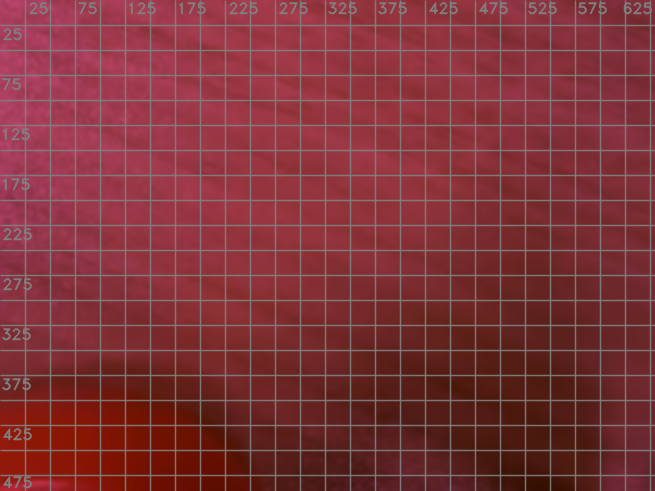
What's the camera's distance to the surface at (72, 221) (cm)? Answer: About 8.5 cm.
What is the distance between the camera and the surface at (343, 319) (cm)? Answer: About 9.2 cm.
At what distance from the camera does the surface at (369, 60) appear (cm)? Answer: About 8.7 cm.
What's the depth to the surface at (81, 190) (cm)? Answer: About 8.5 cm.
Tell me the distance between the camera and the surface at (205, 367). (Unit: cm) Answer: About 9.1 cm.
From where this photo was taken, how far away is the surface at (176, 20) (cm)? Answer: About 8.3 cm.
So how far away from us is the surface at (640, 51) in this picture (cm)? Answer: About 9.1 cm.
